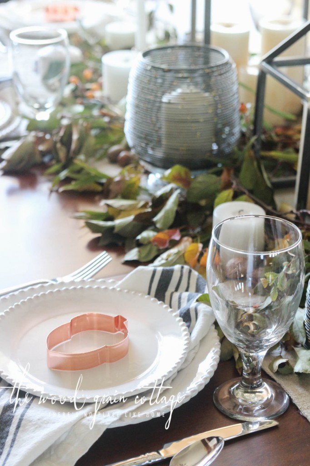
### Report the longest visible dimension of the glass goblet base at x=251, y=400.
2.8 inches

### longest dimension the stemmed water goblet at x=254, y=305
7.4 inches

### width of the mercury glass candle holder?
6.8 inches

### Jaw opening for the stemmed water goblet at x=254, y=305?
3.1 inches

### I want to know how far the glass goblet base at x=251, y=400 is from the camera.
31.4 inches

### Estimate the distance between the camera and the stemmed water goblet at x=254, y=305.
30.7 inches

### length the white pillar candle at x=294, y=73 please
6.9 inches

